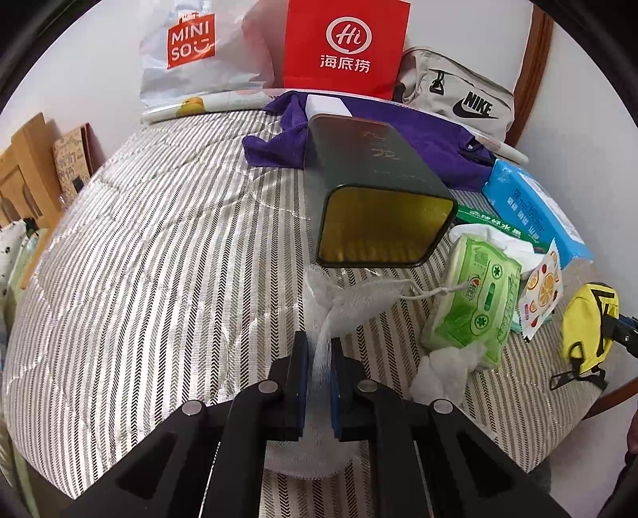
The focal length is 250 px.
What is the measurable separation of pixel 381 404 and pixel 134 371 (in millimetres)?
129

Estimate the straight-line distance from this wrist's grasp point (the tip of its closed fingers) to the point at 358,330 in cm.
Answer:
2.6

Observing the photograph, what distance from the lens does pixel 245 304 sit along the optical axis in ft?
0.45

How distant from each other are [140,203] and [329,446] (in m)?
0.25

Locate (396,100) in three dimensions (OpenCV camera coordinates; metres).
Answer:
(0.192, -0.415, 0.440)

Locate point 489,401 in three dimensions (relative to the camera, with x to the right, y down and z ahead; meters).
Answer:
(0.112, 0.080, 0.112)

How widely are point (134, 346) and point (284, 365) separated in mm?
94

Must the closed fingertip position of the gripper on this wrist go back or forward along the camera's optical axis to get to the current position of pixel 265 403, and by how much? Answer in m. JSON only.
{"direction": "back", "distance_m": 0.060}

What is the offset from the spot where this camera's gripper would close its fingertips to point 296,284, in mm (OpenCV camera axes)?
(-11, -30, 18)

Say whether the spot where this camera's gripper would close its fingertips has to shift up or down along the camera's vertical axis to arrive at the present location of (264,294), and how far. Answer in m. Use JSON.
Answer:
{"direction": "up", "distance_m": 0.024}

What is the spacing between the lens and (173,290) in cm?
13.6

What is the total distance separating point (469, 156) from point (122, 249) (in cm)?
48.1

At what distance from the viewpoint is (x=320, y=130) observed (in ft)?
0.50

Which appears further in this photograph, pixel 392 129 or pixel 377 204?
pixel 392 129

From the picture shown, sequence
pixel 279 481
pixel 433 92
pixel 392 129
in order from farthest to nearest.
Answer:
pixel 433 92 > pixel 392 129 > pixel 279 481

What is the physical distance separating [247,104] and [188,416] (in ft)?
1.39

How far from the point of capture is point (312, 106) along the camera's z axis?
0.849ft

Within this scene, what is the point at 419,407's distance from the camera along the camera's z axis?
0.07 m

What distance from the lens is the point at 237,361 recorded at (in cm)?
11.7

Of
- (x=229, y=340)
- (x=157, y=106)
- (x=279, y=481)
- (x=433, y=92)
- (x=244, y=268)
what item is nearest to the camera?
(x=279, y=481)

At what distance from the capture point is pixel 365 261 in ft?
0.51

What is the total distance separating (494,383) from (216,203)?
0.25 meters

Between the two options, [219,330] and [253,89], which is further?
[253,89]

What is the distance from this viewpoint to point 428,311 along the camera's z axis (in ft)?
0.48

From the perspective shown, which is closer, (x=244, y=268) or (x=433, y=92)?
(x=244, y=268)

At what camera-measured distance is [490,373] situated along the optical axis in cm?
12.3

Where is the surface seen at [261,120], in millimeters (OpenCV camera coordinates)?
(-81, -238, 310)
